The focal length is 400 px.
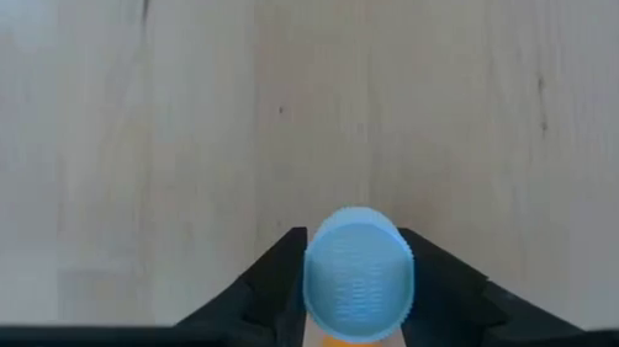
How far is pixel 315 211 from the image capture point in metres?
0.16

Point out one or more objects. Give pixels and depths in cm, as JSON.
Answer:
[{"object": "bottle", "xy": [359, 275], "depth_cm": 8.1}]

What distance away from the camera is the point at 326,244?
0.08m

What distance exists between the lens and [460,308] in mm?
64

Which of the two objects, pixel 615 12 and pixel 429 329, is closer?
pixel 429 329

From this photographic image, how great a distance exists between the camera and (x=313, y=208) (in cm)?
15.9

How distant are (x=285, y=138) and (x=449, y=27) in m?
0.08

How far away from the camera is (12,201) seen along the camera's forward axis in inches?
7.18

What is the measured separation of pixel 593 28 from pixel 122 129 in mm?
195

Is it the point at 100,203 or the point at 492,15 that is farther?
the point at 100,203

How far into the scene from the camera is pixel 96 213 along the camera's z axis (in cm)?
17.5

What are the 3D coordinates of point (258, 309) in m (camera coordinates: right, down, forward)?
(-0.008, 0.022, 0.064)

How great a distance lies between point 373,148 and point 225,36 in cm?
8.0

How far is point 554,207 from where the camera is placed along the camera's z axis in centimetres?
14.4

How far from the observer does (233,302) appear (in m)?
0.07

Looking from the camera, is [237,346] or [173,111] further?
[173,111]

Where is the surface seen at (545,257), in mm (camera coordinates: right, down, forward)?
(87, 31, 143)

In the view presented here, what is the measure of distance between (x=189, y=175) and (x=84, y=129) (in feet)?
0.18
